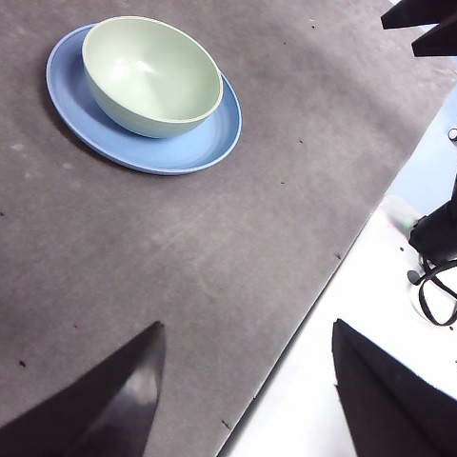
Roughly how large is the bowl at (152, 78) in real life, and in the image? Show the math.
Physical size ≈ 13.5 cm
Edges: (98, 23), (198, 124)
Apparent size = √((198 - 98)² + (124 - 23)²) = 142 px
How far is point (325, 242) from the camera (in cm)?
48.8
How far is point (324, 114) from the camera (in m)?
0.604
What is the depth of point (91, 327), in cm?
33.9
